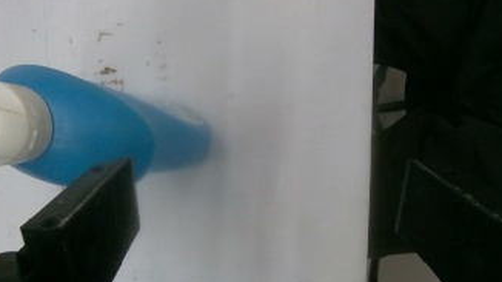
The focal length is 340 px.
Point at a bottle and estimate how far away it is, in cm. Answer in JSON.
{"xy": [37, 120], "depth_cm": 13.0}
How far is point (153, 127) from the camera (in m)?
0.17
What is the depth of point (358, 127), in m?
0.29
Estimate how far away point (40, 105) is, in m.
0.13
